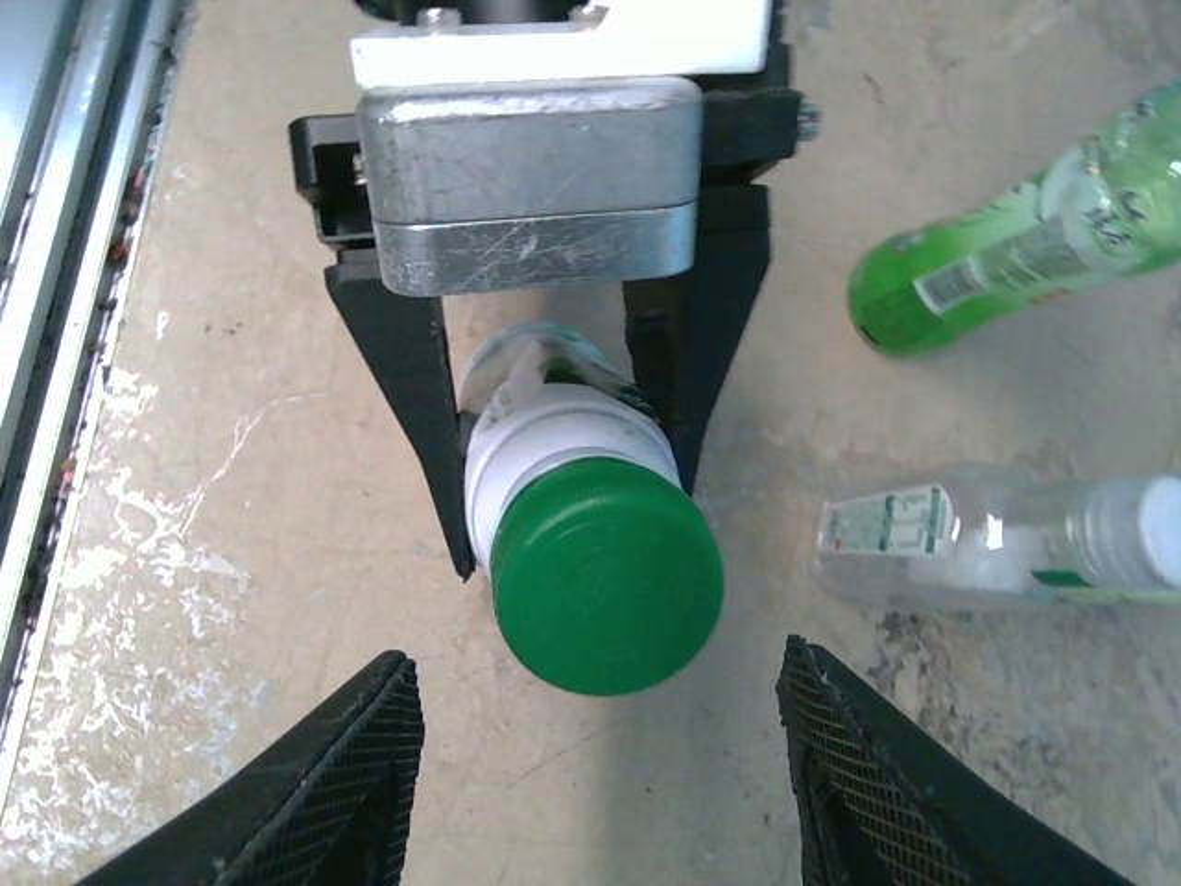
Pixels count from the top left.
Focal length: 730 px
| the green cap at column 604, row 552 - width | 0.038 m |
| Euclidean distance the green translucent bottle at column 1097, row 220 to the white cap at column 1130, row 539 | 0.129 m |
